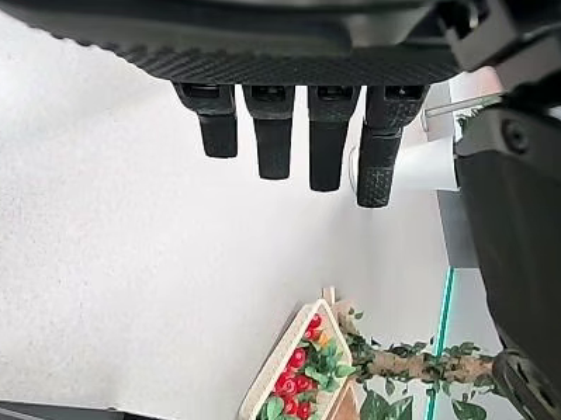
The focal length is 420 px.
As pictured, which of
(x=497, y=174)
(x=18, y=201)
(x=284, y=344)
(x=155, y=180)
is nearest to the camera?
(x=497, y=174)

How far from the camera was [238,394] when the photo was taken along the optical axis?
1.10m

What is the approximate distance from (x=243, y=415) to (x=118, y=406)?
370 mm

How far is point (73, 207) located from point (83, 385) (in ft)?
1.03

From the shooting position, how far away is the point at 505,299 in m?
0.07

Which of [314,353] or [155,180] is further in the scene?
[314,353]

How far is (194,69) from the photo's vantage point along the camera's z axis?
84 mm

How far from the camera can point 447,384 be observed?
1.29 metres

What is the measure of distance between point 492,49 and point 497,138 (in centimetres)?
1.2

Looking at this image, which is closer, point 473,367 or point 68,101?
point 68,101

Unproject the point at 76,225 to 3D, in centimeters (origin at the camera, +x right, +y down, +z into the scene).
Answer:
(-36.0, 2.6, 77.4)

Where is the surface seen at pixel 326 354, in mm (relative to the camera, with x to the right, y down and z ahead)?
(142, 428, 1265)

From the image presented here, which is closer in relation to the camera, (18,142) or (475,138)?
(475,138)

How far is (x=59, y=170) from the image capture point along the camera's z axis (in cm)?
75.9

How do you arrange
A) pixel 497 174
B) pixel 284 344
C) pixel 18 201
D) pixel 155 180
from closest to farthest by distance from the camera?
pixel 497 174 → pixel 18 201 → pixel 155 180 → pixel 284 344

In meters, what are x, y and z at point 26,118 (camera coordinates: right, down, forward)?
(-0.415, -0.151, 0.718)

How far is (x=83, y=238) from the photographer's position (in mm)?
783

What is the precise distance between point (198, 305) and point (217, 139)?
0.91 metres

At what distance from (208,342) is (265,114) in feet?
3.17

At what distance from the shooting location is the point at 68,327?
0.74 metres

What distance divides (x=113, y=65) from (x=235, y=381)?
0.79m

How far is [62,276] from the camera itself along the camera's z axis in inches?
29.34

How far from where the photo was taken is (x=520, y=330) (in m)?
0.07
